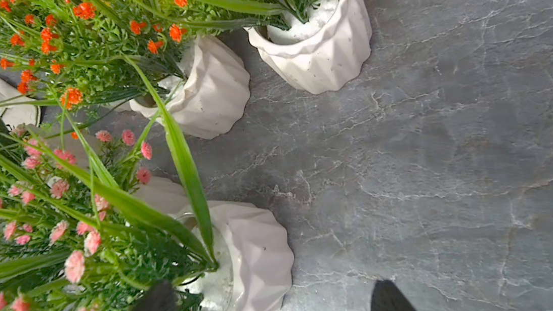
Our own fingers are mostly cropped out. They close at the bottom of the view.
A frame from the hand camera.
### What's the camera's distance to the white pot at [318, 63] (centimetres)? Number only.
25.0

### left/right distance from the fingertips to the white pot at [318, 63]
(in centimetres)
3.5 to the right

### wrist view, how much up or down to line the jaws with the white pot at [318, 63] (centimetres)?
0.4 up

